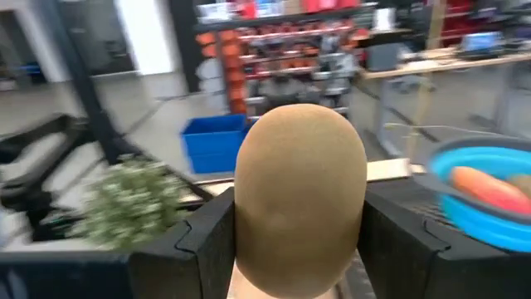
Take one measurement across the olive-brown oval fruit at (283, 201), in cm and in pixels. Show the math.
Physical span ≈ 4.2 cm
Opposite edges: (235, 201), (363, 202)
Span in pixels = sqrt((363 - 235)^2 + (202 - 201)^2) = 128 px
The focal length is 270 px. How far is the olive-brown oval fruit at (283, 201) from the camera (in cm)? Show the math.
Distance = focal length * physical span / span in pixels = 270 * 4.2 / 128 = 8.9 cm
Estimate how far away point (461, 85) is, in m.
3.486
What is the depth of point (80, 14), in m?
4.577
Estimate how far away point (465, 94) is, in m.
3.216
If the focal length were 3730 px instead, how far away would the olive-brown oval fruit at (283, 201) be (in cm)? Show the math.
Distance = focal length * physical span / span in pixels = 3730 * 4.2 / 128 = 122.4 cm
